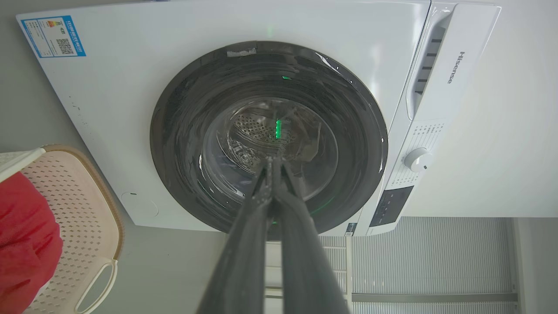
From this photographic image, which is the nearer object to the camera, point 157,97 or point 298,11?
point 298,11

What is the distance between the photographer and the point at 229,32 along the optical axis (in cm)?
34.4

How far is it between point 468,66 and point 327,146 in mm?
292

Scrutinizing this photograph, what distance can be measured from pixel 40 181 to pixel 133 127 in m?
0.197

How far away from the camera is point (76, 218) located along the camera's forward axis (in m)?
0.447

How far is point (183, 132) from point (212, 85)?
124 millimetres

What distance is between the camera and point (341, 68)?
0.343 meters

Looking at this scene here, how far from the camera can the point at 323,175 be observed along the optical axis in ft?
1.675

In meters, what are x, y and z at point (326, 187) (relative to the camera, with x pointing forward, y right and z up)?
(0.511, 0.117, -0.091)

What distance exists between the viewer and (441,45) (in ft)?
1.131

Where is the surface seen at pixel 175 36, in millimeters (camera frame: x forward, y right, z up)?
(357, -174, 193)

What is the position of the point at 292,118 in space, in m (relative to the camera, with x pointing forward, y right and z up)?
(0.454, 0.031, 0.066)

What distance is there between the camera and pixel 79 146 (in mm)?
515

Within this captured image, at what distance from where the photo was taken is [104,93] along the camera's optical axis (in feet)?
1.420

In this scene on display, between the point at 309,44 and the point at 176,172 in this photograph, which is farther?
the point at 176,172

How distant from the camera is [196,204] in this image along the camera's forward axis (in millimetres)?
531

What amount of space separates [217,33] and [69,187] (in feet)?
1.380

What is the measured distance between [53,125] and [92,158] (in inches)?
4.87

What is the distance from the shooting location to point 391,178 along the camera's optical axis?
1.739 ft

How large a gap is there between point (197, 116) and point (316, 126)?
23.9cm
